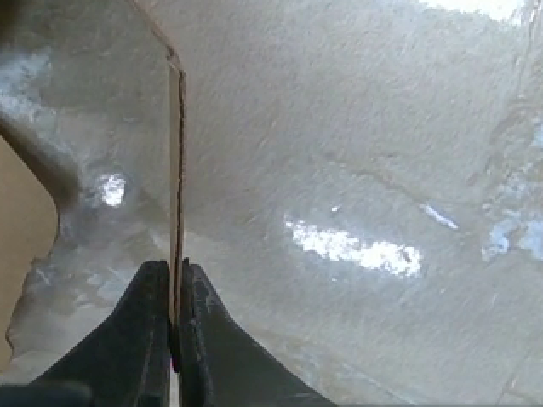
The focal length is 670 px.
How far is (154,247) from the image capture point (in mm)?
195

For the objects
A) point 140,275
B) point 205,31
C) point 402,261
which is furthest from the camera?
point 402,261

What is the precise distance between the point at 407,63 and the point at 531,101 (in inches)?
1.43

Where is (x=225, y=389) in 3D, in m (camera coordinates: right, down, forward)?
(-0.005, 0.022, 0.078)

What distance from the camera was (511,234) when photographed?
0.204 meters

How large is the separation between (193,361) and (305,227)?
112 mm

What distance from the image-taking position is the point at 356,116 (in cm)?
18.9

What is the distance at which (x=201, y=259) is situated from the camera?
0.647 feet

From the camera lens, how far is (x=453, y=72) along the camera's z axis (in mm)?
189

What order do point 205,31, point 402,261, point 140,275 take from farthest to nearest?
point 402,261
point 205,31
point 140,275

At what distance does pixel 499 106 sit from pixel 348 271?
0.062 metres

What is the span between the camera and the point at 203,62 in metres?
0.181

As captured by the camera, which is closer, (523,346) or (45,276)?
(45,276)

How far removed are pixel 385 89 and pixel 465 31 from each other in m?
0.025

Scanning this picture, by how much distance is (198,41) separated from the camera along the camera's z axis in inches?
7.04

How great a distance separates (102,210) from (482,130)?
0.109m

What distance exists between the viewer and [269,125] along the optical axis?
0.188 meters

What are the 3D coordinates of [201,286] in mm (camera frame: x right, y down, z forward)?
(-13, 15, 124)

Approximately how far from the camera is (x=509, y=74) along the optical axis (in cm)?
19.0

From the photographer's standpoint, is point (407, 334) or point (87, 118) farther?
point (407, 334)

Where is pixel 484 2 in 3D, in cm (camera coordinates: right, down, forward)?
(5.5, -5.3, 18.4)
